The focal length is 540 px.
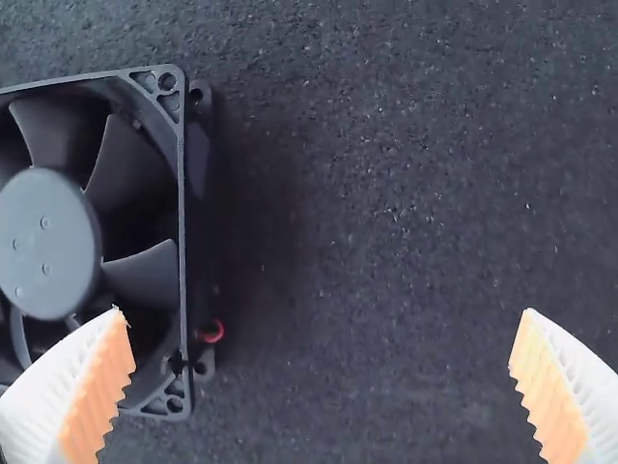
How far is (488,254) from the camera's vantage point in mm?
169

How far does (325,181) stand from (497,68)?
0.07 m

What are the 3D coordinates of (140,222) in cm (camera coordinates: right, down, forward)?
(-4.9, -0.6, 14.0)

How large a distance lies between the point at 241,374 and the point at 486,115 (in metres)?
0.12

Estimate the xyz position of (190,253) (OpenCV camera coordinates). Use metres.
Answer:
(-0.032, 0.003, 0.135)

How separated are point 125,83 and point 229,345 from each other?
95 mm

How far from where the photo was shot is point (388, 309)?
17.3 centimetres

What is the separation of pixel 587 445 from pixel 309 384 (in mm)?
111

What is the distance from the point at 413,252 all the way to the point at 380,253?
0.035ft

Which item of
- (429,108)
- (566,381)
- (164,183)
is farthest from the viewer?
(429,108)

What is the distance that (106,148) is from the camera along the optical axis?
128mm

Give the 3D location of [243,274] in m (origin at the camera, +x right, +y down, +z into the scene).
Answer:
(-0.024, 0.010, 0.174)

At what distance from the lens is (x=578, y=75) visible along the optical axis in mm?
158

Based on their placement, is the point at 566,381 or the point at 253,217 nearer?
the point at 566,381

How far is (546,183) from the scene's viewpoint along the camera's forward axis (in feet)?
0.54

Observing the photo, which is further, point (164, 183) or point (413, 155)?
point (413, 155)

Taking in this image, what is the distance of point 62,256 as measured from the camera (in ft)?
0.41

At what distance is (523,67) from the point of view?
158 millimetres

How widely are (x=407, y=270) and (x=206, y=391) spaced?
83mm

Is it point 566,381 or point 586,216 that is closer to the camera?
point 566,381

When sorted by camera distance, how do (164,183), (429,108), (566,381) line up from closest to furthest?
(566,381) → (164,183) → (429,108)

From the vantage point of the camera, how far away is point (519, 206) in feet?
0.54

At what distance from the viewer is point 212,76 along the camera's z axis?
0.542 feet
